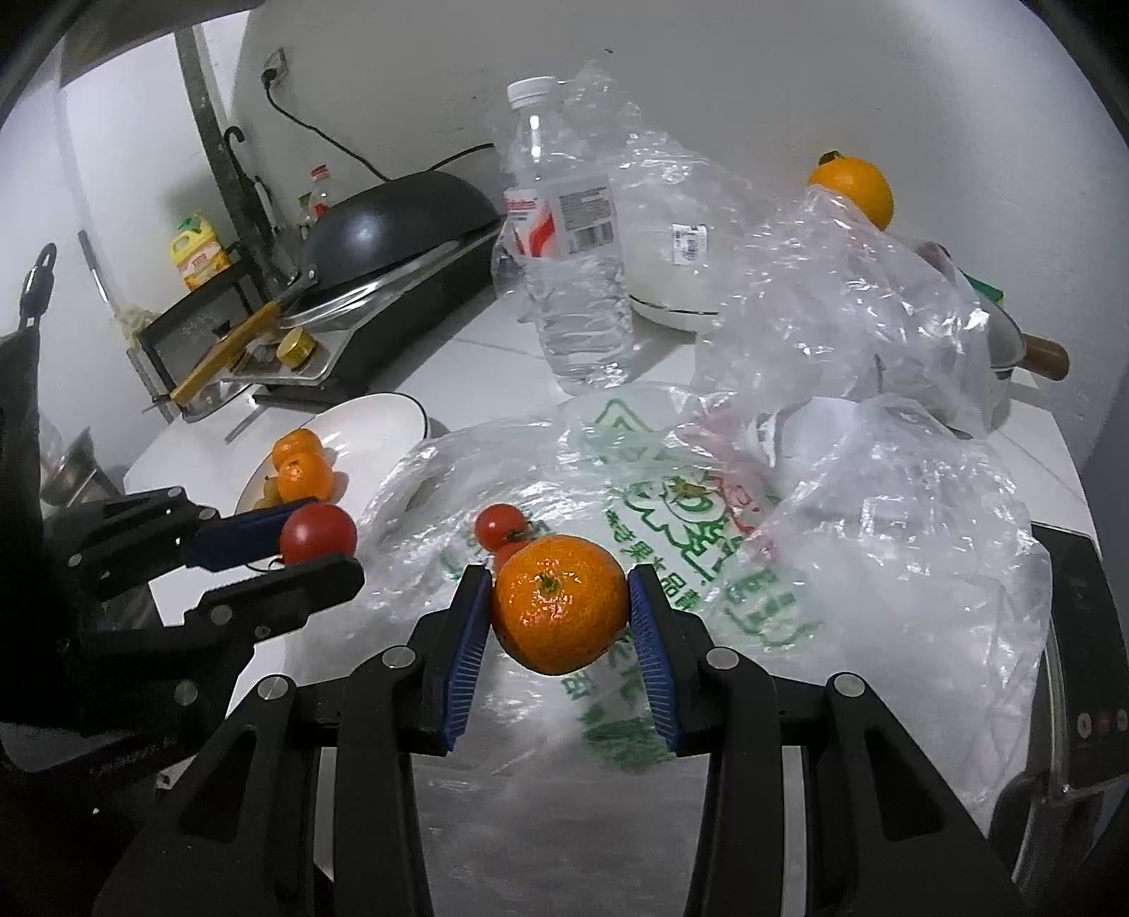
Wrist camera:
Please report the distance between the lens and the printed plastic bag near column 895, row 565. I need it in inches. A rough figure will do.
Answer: About 5 inches.
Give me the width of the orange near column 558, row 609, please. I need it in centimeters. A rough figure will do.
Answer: About 4 centimeters.
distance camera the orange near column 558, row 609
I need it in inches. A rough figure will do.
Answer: About 4 inches.
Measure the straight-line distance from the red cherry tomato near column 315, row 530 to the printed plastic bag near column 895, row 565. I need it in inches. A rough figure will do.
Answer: About 9 inches.
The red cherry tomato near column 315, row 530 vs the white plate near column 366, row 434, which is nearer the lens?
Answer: The red cherry tomato.
